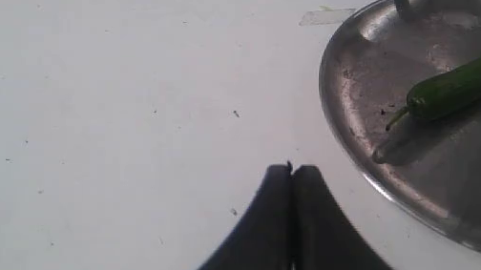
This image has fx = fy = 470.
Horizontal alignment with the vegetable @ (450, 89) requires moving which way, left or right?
The answer is right.

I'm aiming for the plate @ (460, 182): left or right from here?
Going by the photo, right.

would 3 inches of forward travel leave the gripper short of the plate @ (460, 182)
yes

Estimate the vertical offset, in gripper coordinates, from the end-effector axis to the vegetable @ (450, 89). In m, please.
Move the gripper 0.041 metres down.

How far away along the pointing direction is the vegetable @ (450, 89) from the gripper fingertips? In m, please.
The vegetable @ (450, 89): 0.175 metres.

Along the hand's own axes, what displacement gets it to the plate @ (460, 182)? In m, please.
It's 0.096 metres right, 0.078 metres down and 0.126 metres forward.

